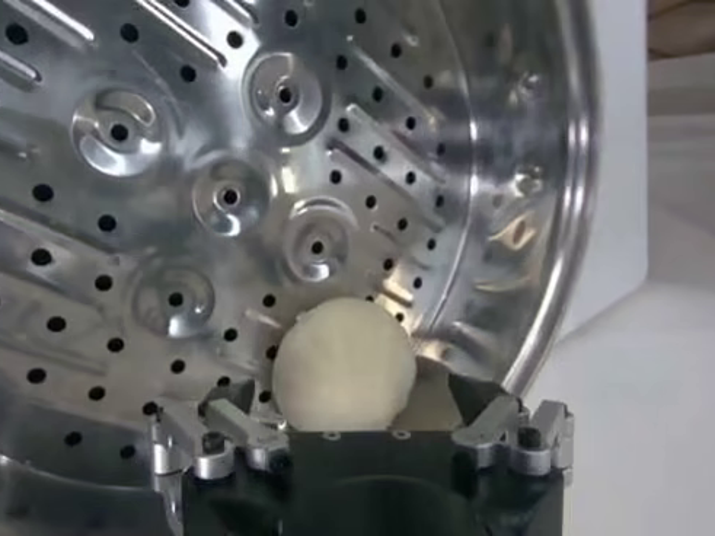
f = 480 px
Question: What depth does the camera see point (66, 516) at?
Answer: Approx. 0.220 metres

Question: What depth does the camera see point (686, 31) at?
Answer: Approx. 1.144 metres

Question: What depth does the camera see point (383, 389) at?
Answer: Approx. 0.247 metres

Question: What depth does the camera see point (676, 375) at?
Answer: Approx. 0.529 metres

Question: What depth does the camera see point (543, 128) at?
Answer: Approx. 0.229 metres

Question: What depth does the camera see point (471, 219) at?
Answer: Approx. 0.281 metres

